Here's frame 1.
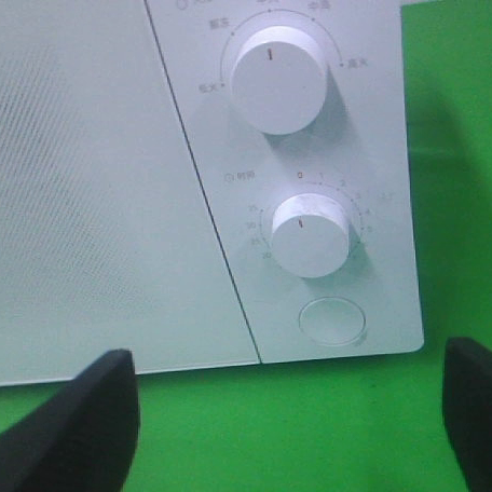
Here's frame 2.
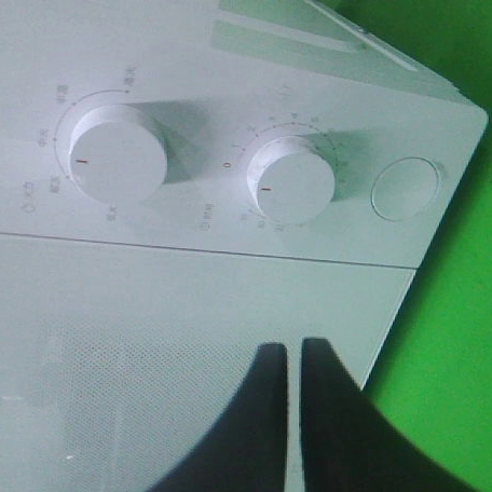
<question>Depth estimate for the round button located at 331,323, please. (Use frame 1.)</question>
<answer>The round button located at 331,323 sits about 11.4 in away.</answer>
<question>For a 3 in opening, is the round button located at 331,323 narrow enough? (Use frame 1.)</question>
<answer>Yes</answer>
